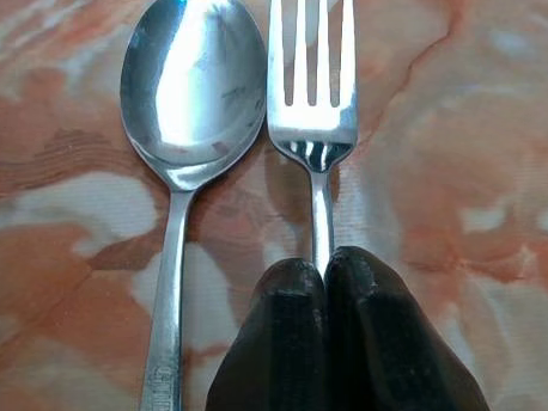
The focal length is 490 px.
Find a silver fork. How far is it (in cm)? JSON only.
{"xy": [316, 134], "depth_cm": 13.4}
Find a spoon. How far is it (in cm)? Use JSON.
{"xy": [194, 61], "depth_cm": 14.0}
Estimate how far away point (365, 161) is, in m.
0.14
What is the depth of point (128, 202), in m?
0.13
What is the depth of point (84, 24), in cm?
15.8
